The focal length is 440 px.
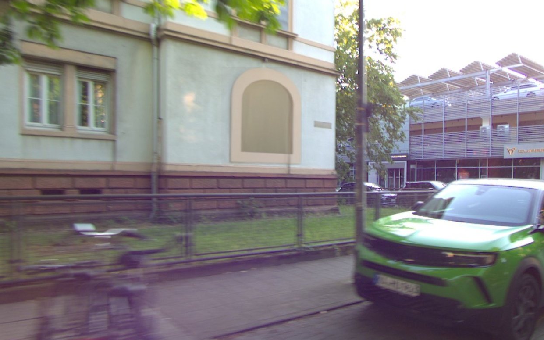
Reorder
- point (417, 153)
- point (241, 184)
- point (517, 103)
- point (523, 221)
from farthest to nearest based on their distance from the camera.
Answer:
point (417, 153), point (517, 103), point (241, 184), point (523, 221)

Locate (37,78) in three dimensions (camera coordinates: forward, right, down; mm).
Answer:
(10638, -5448, -2038)

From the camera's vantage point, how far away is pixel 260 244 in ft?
24.8

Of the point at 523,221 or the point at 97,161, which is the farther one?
the point at 97,161

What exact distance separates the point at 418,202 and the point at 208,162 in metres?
7.63

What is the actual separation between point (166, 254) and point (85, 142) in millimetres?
5613

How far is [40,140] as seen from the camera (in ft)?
34.1

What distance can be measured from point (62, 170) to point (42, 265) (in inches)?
204

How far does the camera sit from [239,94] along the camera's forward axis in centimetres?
1299

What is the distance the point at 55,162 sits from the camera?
10506 mm

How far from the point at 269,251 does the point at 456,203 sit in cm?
285

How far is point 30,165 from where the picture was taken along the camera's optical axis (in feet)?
33.4

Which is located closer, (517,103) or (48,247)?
(48,247)

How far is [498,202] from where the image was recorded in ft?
18.7

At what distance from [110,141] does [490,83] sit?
38.7 metres

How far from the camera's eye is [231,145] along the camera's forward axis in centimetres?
1262

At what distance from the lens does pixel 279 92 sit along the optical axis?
1387 cm

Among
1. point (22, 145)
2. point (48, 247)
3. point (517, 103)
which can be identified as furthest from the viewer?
point (517, 103)

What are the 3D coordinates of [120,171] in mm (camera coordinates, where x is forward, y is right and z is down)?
(11197, -3772, 43)

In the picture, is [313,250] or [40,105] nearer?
[313,250]

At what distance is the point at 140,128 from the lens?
1169cm

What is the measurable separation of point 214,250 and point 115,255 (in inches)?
56.2

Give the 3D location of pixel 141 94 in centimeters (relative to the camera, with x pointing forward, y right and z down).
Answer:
(1171, -339, -187)
